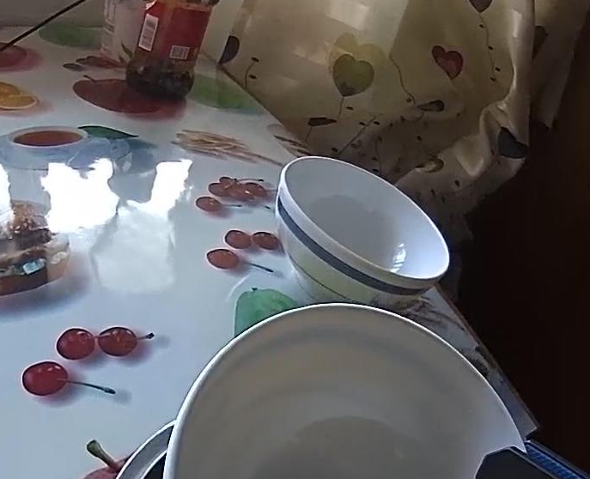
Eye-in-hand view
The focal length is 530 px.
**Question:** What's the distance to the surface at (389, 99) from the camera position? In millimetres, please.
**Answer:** Roughly 636mm

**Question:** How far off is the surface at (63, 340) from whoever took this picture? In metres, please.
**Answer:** Roughly 0.227m

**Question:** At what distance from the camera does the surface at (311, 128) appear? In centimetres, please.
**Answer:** Roughly 65.8cm

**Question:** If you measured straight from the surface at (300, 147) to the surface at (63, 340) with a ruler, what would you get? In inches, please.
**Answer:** Roughly 12.6in

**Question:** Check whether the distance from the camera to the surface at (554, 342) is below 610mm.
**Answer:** No

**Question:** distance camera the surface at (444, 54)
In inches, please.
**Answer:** Roughly 27.3in

